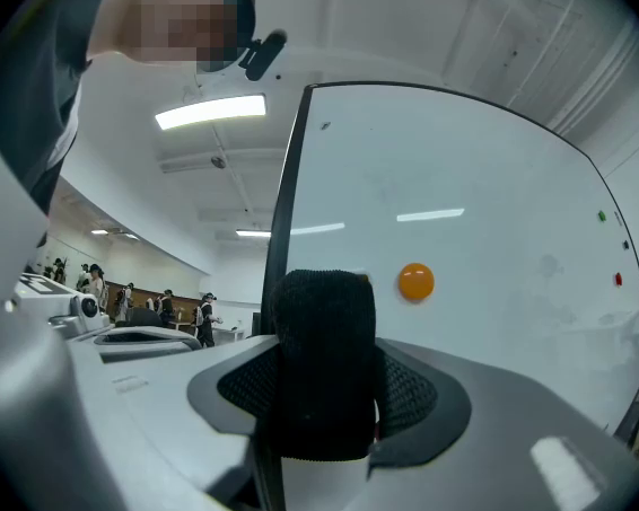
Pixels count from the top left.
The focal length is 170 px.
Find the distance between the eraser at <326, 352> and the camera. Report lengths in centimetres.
9.3 centimetres
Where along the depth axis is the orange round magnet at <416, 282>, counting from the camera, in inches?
5.1 inches
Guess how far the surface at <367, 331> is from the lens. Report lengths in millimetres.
95 millimetres
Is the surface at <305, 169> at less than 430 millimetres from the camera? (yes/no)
yes
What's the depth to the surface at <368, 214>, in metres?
0.160 metres
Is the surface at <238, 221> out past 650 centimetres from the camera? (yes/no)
no
